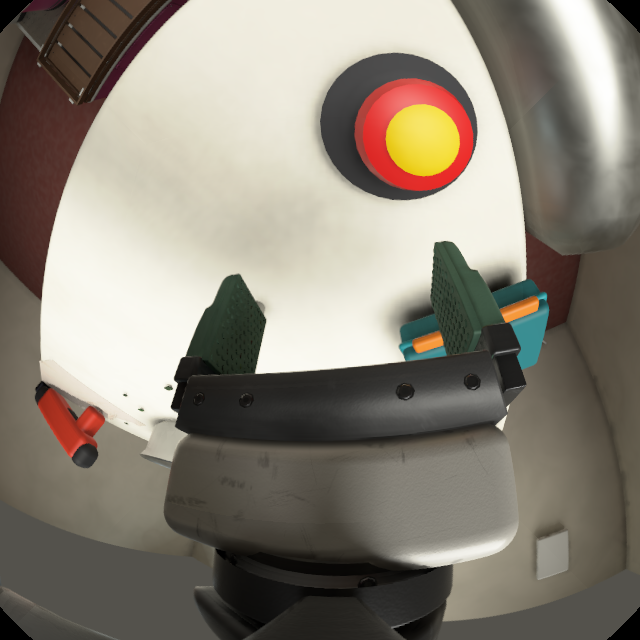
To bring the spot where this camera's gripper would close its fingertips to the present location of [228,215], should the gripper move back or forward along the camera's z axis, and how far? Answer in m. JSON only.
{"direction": "forward", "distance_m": 0.091}

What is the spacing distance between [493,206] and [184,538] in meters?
3.395

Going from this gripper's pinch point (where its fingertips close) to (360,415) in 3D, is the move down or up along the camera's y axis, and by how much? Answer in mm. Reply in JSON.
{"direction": "down", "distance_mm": 41}

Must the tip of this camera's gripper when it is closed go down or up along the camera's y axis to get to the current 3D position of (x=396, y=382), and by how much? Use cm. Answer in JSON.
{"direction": "down", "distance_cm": 3.4}

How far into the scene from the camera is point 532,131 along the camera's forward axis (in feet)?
0.419

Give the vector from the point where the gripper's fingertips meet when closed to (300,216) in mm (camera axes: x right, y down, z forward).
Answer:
(-27, -76, 91)

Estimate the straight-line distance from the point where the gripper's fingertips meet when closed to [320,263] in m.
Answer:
0.138

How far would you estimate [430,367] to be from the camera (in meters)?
0.062

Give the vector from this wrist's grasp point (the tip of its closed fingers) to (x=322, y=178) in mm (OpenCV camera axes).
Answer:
(-8, -99, 62)

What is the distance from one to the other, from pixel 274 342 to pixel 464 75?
0.381 m

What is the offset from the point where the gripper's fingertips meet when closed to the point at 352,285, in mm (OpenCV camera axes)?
(26, -20, 152)

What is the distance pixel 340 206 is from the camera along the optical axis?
0.211 metres

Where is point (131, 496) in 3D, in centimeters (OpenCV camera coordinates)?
(-183.2, 171.5, 162.3)

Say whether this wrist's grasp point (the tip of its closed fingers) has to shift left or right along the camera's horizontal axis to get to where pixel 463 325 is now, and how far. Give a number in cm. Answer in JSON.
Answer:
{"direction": "right", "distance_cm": 4.0}

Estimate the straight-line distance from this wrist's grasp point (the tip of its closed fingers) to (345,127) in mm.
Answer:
110

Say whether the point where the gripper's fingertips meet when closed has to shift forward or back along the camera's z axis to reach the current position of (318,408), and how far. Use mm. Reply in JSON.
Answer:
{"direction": "back", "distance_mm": 67}

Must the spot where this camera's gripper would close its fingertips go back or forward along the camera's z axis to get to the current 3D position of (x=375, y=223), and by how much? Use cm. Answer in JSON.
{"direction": "forward", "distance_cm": 9.2}

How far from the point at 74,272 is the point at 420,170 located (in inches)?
18.35

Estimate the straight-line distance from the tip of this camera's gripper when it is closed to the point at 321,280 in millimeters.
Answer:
151

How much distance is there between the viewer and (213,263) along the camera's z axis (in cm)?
26.5
